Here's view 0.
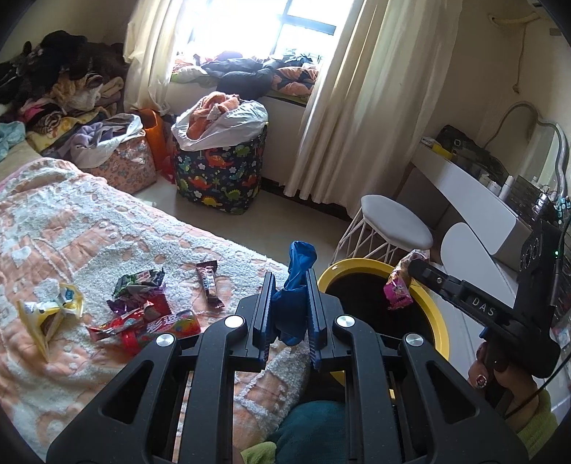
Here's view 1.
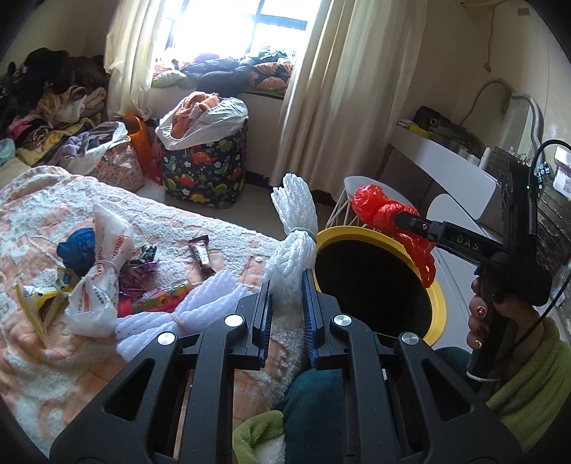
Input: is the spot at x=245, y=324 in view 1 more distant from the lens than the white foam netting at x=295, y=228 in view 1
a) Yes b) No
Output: b
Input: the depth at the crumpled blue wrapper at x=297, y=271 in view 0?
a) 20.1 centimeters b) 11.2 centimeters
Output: b
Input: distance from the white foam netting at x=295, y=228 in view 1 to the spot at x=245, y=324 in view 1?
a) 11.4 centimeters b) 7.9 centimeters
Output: b
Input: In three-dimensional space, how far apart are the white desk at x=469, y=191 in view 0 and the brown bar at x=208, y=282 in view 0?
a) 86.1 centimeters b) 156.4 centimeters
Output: a
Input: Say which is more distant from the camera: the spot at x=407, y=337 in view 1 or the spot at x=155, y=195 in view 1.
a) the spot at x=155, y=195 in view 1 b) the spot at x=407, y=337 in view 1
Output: a
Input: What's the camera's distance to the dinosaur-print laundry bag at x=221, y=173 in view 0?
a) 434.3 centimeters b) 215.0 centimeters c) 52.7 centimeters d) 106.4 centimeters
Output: d
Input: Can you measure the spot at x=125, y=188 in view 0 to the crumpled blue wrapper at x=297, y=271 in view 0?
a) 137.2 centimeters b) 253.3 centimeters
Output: a
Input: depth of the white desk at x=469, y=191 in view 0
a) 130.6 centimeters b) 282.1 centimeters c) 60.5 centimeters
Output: c
